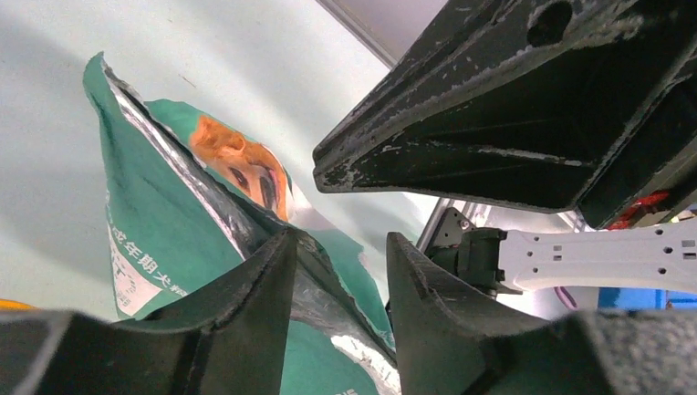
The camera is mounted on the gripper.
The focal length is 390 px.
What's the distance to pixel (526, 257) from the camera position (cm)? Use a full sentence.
The distance between the lens and pixel (526, 257) is 43.0 cm.
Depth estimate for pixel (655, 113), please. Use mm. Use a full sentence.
Pixel (655, 113) is at a depth of 86 mm.
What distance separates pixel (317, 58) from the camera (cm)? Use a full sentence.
The camera sees pixel (317, 58) at a depth of 58.5 cm.
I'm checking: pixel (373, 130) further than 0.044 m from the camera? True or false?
true
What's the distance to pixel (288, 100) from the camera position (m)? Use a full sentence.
The estimated depth of pixel (288, 100) from the camera is 0.547 m.
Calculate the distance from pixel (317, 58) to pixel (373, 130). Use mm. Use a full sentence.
As the crow flies, pixel (317, 58) to pixel (373, 130) is 517 mm.
